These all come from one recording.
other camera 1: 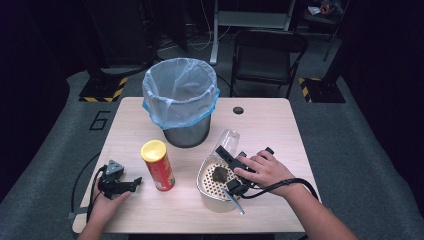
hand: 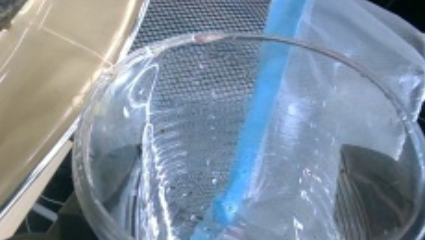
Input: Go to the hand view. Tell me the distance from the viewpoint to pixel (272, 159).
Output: 139 mm.
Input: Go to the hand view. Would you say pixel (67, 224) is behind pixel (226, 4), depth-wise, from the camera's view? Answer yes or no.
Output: No.
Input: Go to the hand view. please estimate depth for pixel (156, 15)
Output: 289 mm.
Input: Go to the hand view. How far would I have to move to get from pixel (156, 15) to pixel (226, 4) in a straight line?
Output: 52 mm.
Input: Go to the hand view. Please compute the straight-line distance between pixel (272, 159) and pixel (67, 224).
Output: 81 mm.
